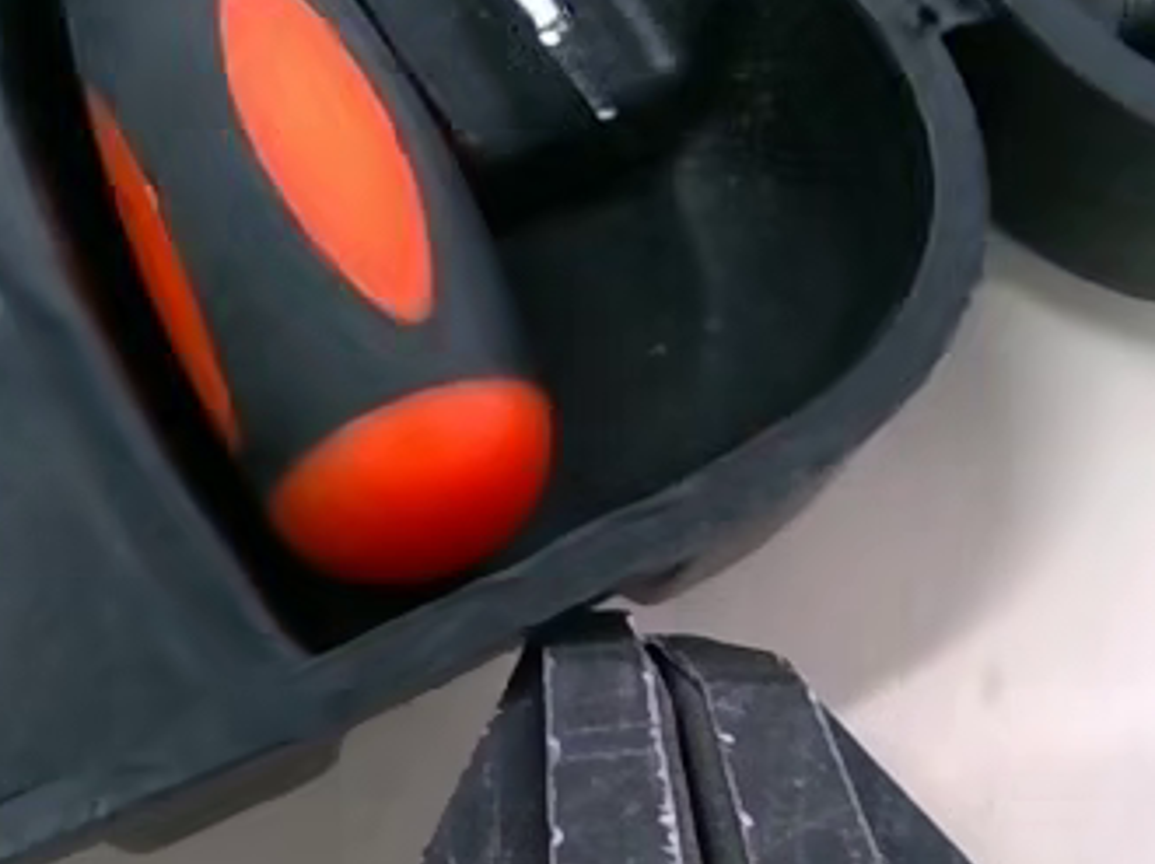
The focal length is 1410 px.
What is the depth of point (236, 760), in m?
0.095
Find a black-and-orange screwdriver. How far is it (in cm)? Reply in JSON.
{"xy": [320, 264], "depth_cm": 10.5}
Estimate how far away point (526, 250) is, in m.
0.130
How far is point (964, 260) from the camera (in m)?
0.106
